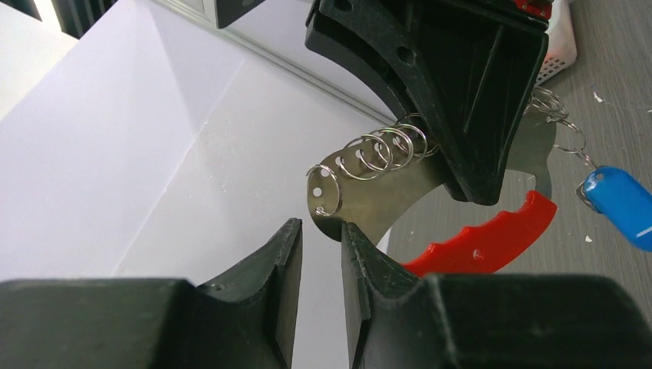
1. Is the blue-headed key near (615, 204) positioned less than 30 centimetres from the arm's fingertips?
yes
